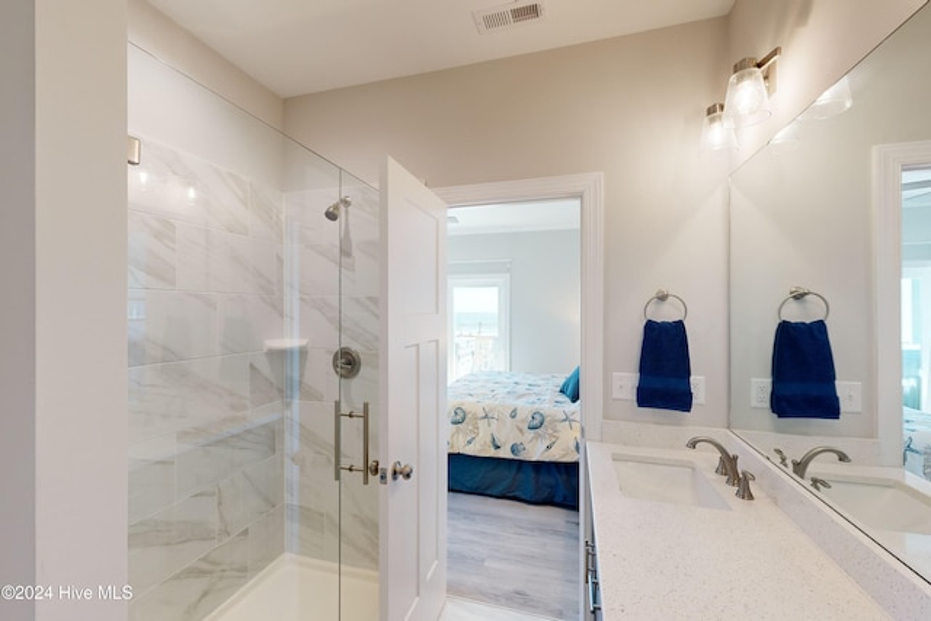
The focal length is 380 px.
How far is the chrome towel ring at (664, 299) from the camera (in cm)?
162.9
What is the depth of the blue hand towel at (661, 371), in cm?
160.2
